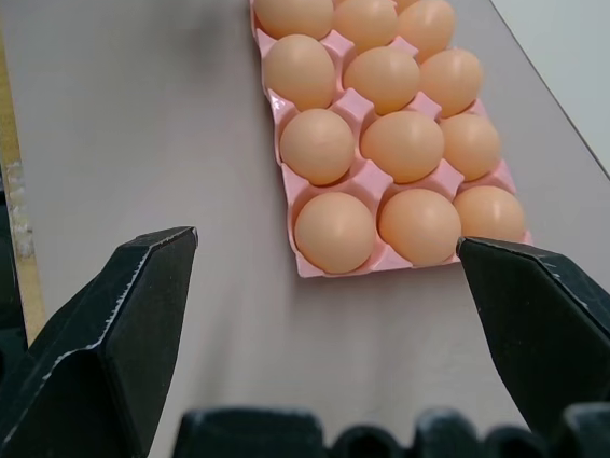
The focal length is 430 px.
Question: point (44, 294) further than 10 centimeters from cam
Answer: Yep

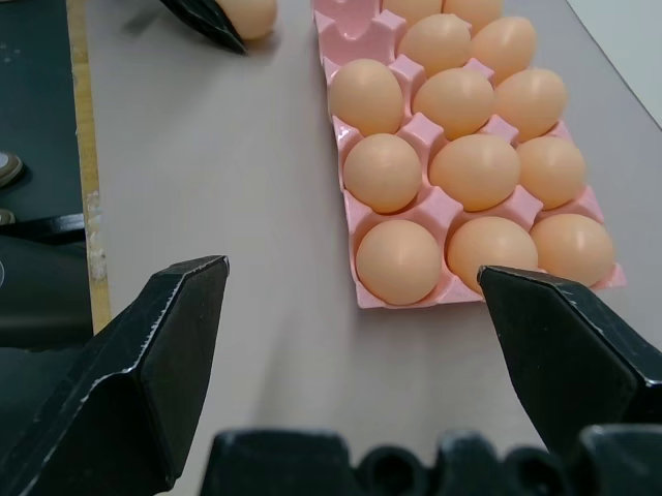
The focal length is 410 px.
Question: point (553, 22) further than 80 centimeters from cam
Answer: Nope

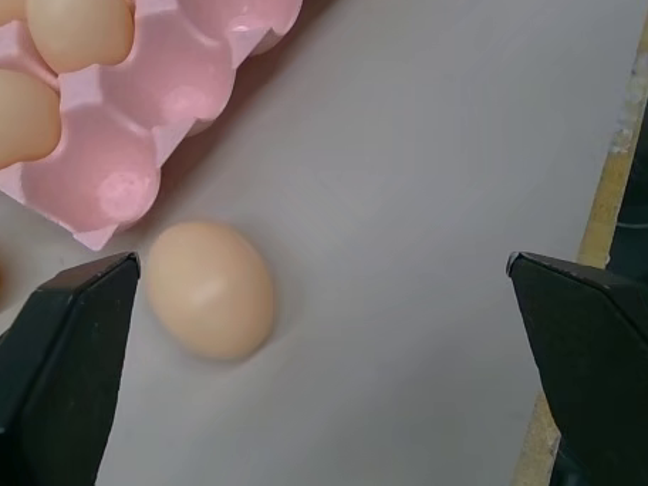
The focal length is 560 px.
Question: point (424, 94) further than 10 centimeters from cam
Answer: Yep

